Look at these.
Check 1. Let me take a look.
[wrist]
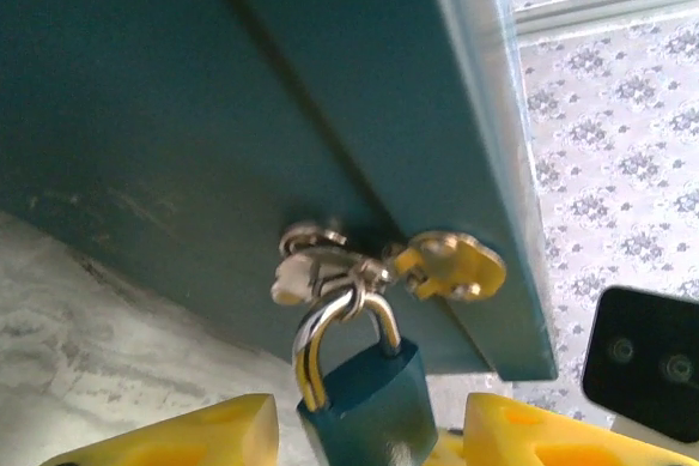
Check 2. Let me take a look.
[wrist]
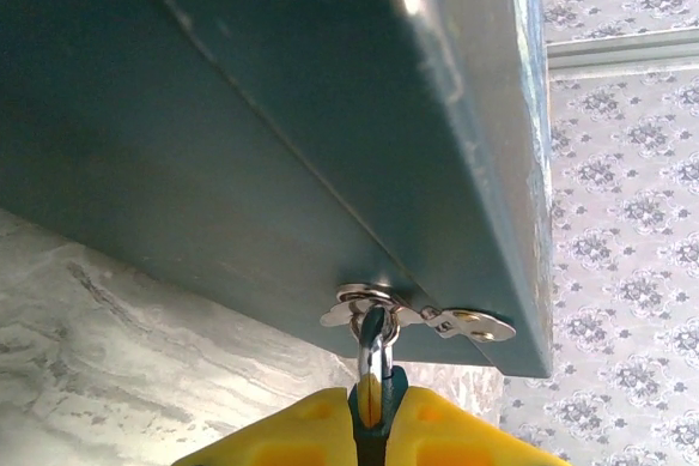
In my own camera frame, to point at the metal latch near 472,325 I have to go up.
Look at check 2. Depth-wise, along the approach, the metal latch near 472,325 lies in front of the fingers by 0.01 m.
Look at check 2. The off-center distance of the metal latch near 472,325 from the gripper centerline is 0.02 m right.
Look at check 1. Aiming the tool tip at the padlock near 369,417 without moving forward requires 0.00 m left and 0.01 m up.
